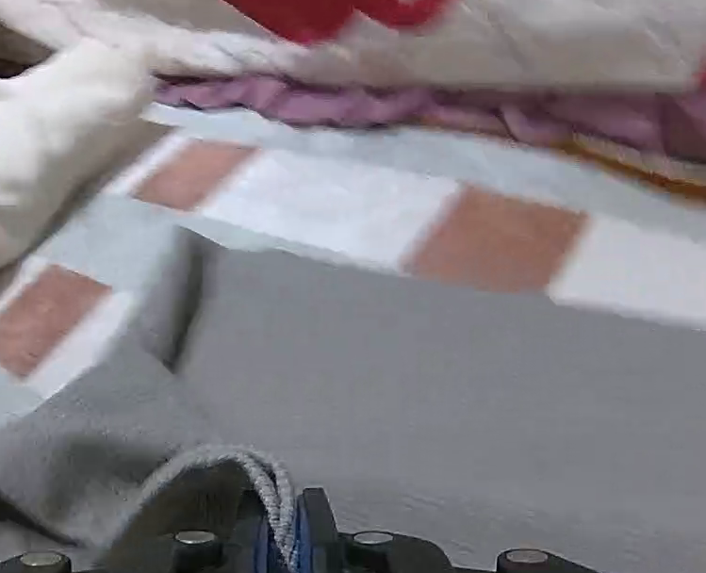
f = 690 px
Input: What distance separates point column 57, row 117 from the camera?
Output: Point column 57, row 117 sits about 40.4cm away.
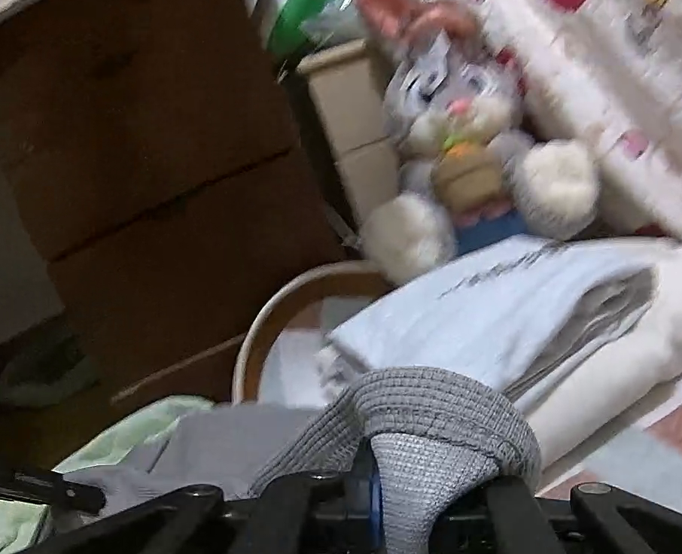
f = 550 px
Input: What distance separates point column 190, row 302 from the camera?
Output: Point column 190, row 302 sits about 66.4cm away.
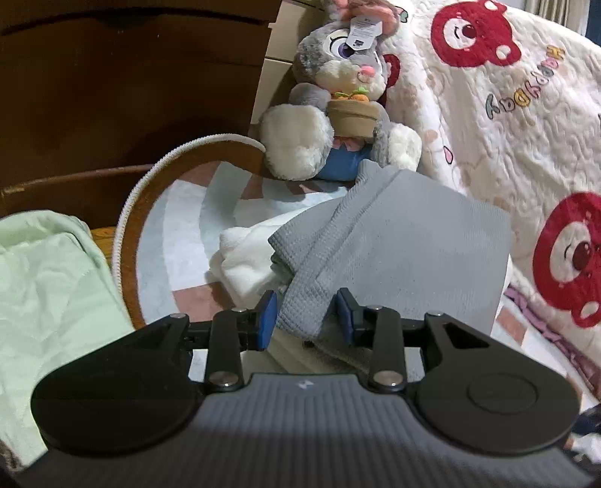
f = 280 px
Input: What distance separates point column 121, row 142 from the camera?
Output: Point column 121, row 142 sits about 25.8cm away.
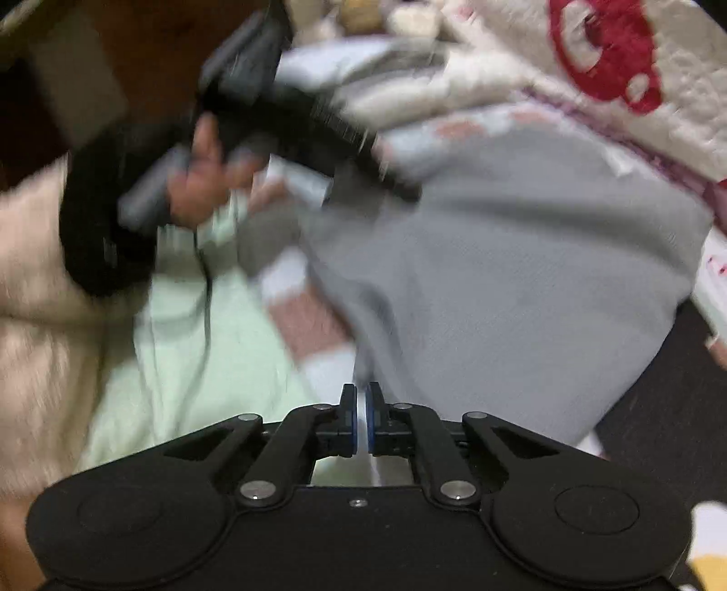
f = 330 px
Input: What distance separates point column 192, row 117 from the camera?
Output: Point column 192, row 117 sits about 17.0cm away.
